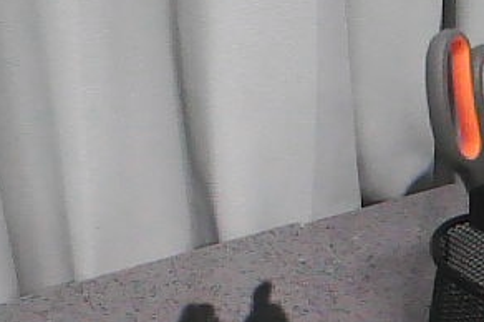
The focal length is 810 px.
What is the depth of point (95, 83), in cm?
53.0
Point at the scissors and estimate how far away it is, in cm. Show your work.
Location: (469, 128)
Opposite edges: (469, 43), (469, 190)
Apparent span = 190 - 43 = 147 px
Physical span: about 7.6 cm
Depth = focal length * physical span / apparent span = 810 * 7.6 / 147 = 41.9 cm
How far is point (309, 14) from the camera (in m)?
0.566
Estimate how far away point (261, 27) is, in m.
0.565
